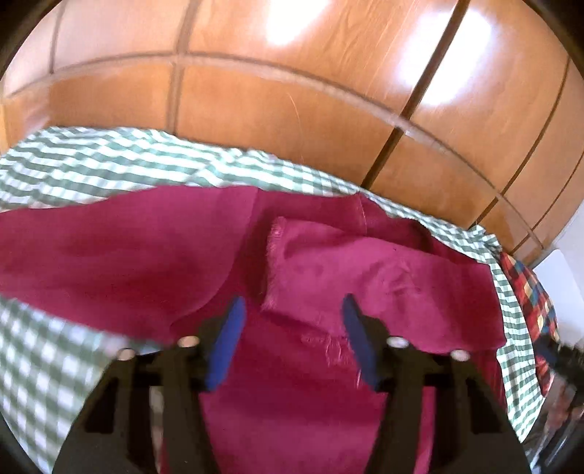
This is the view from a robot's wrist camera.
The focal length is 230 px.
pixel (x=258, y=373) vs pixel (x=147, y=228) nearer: pixel (x=258, y=373)
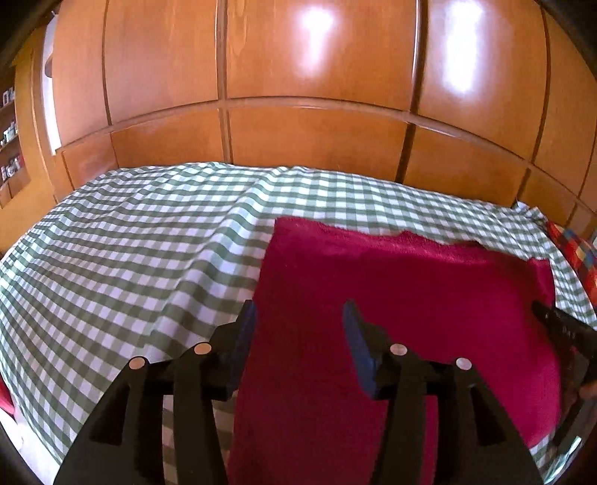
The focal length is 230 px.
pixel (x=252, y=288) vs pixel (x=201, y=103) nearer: pixel (x=252, y=288)
